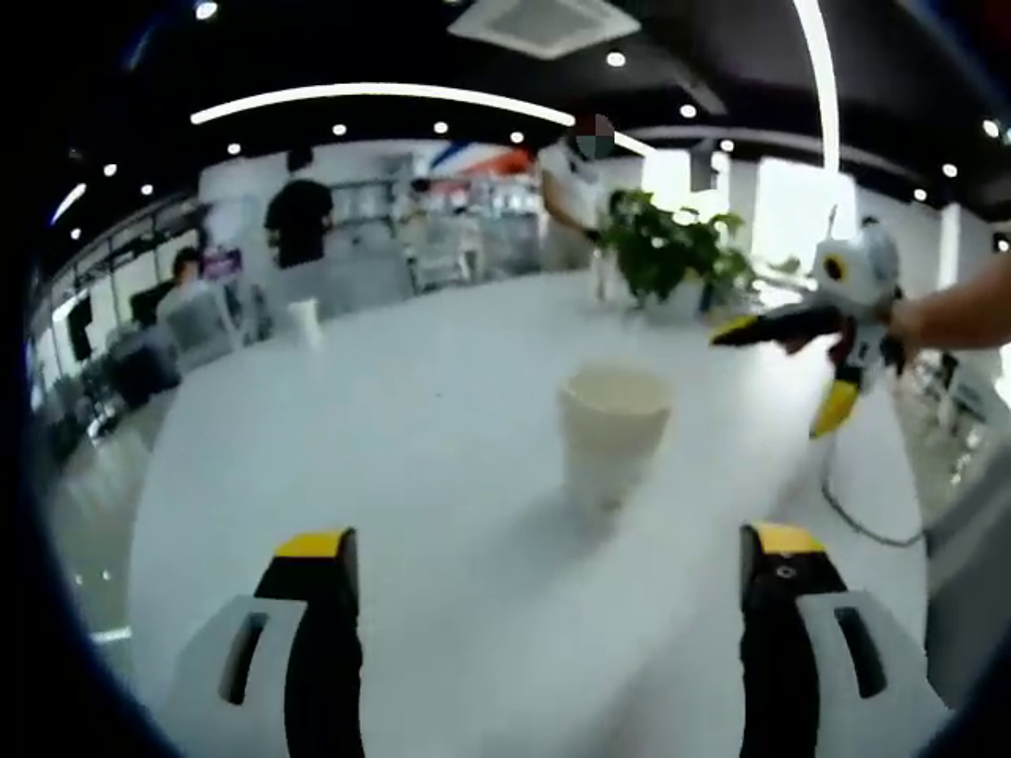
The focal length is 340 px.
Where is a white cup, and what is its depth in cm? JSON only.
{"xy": [597, 411], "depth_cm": 18.8}
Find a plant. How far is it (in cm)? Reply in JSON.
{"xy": [661, 251], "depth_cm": 63.8}
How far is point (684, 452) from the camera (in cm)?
33.0
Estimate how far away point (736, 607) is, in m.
0.17
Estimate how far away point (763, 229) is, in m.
3.79
